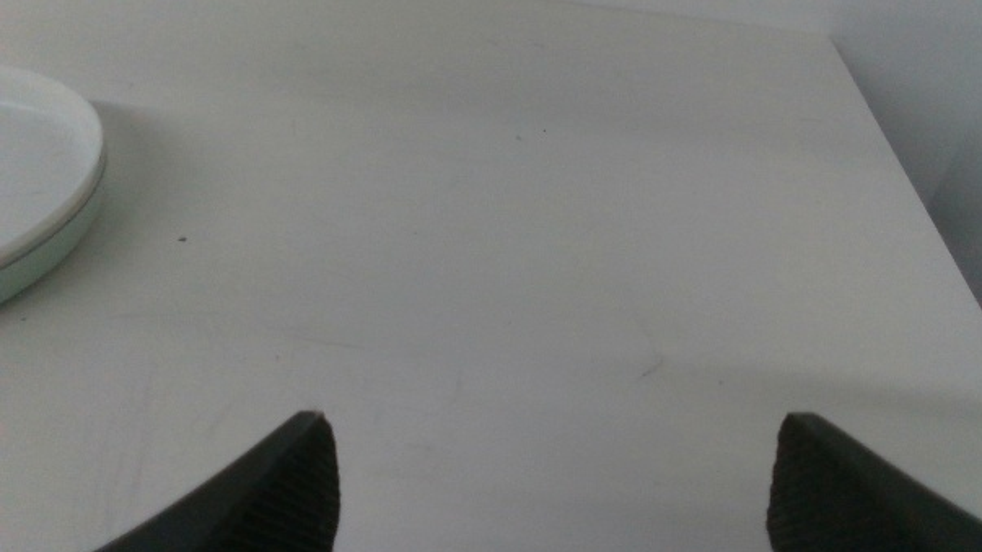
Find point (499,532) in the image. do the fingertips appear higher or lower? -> higher
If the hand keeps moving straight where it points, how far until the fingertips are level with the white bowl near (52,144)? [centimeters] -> about 27.0 cm
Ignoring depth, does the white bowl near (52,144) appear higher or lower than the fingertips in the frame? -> higher
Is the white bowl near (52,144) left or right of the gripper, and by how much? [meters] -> 0.244 m to the left
